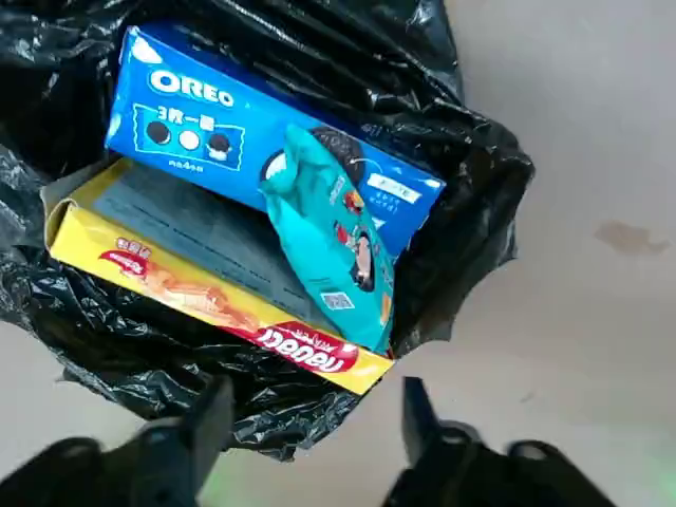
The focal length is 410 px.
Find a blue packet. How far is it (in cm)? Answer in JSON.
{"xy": [193, 116], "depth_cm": 20.1}
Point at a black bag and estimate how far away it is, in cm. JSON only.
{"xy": [372, 62], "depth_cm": 20.4}
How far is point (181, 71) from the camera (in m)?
0.190
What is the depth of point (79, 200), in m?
0.185
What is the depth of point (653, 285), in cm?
36.6
